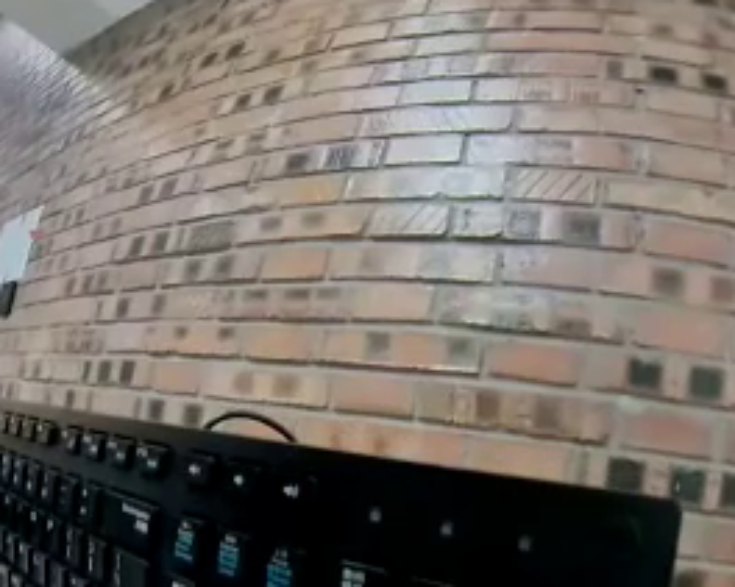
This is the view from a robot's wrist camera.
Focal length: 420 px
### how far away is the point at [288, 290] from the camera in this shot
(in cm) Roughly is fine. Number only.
64

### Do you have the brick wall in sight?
yes

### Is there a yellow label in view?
no

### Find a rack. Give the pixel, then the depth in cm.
not visible

